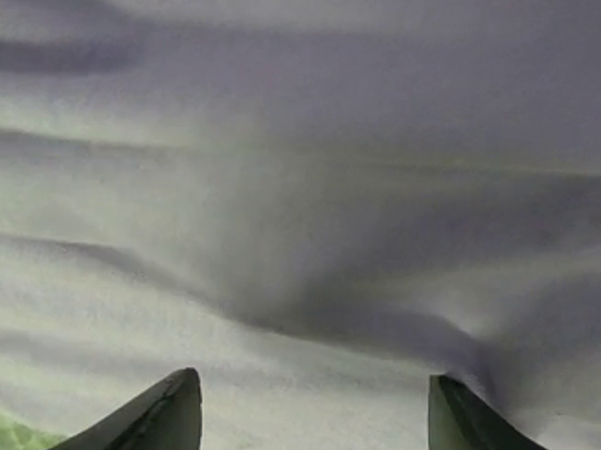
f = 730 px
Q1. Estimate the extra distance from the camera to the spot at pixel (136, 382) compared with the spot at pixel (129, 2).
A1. 2.9 inches

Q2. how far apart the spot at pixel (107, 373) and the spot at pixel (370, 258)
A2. 3.9 inches

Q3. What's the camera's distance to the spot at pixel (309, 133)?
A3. 4.6 inches

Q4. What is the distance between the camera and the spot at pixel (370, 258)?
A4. 5.2 inches

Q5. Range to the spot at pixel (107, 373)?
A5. 7.7 inches

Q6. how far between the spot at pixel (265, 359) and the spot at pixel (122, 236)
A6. 1.6 inches

